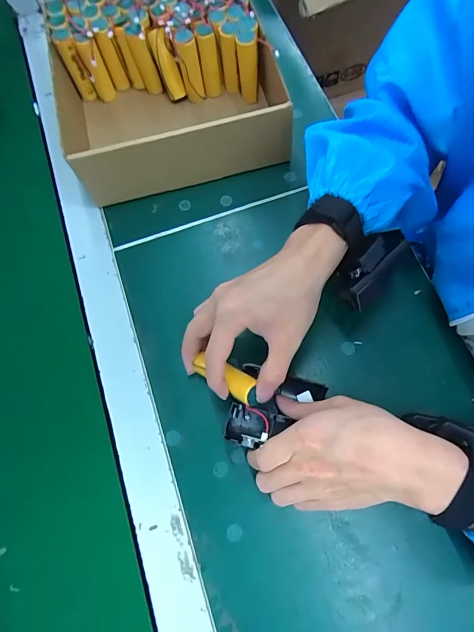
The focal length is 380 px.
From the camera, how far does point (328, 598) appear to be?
28.6cm

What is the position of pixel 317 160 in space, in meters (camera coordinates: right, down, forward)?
(0.072, -0.134, 0.329)

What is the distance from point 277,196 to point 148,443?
0.291 meters

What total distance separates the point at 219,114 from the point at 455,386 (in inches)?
16.68

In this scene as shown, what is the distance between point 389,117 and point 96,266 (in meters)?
0.312

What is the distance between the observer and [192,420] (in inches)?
13.81

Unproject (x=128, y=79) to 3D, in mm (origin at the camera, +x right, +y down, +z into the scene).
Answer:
(-130, -290, 492)

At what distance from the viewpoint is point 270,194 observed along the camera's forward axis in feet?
1.413

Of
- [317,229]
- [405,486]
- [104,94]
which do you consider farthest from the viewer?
[104,94]

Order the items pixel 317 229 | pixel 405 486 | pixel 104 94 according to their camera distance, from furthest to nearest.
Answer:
pixel 104 94 → pixel 317 229 → pixel 405 486

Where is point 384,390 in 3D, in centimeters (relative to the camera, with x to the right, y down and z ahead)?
(13.9, 7.1, 34.1)

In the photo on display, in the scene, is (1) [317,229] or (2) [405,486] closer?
(2) [405,486]

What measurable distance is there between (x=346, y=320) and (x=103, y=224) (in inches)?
11.12

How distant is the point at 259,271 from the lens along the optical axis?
29.4 centimetres

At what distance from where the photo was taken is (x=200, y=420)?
350 mm

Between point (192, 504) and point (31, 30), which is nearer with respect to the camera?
point (192, 504)

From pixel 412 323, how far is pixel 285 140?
23.8 cm

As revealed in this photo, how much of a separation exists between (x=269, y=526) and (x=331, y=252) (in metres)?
0.232

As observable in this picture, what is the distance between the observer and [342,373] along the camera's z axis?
35.0 cm

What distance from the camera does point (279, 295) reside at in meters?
0.279

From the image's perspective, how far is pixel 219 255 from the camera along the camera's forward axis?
0.409 metres

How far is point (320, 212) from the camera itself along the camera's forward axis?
294 millimetres

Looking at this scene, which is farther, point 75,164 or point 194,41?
point 194,41
